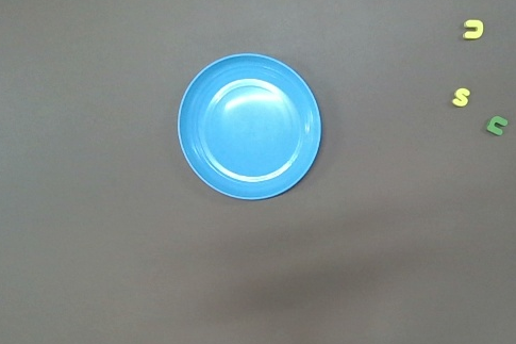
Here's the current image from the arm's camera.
Q1. For a two-finger grasp, how wide is the blue plate?
A1. 197 mm

